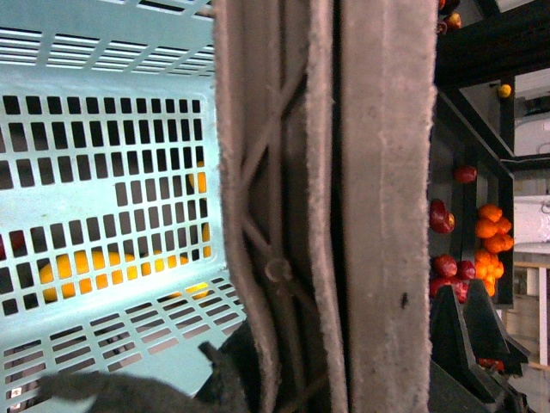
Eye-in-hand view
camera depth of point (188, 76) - 31.4 cm.
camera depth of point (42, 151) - 27.0 cm.
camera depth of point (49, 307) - 29.0 cm.
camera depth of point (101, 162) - 30.6 cm.
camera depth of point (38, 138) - 27.3 cm.
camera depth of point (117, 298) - 31.8 cm.
